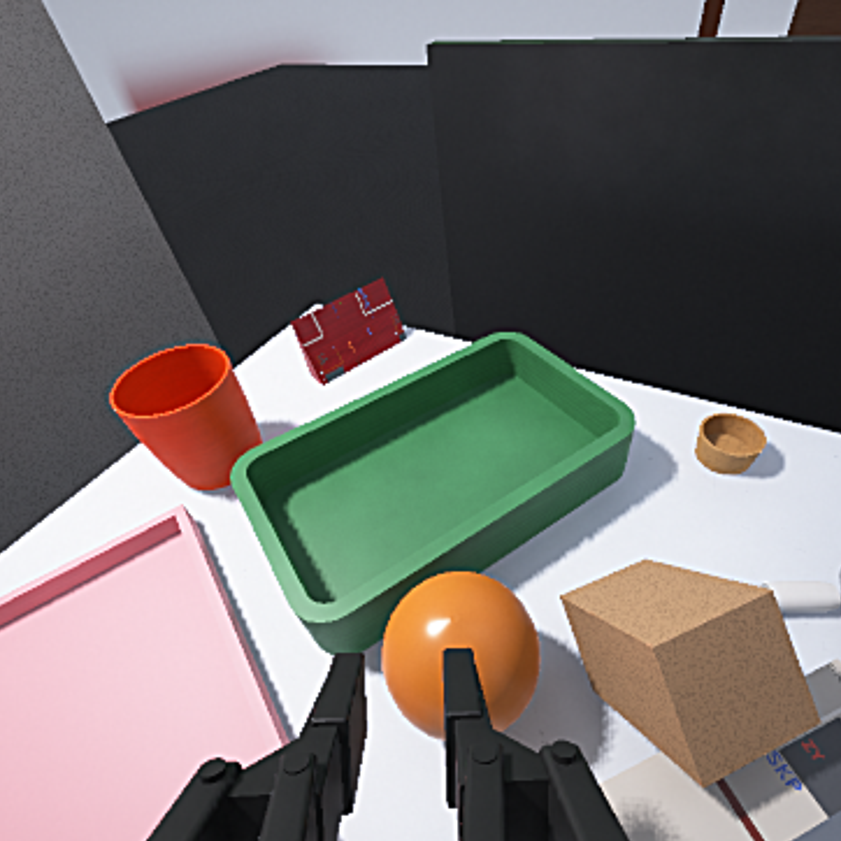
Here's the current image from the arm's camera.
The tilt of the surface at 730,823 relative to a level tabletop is 0°.
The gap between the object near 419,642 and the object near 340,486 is 0.008 m.
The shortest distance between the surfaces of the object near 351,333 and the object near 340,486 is 0.079 m.
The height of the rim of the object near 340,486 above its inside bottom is 0.031 m.
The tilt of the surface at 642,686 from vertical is 0°.
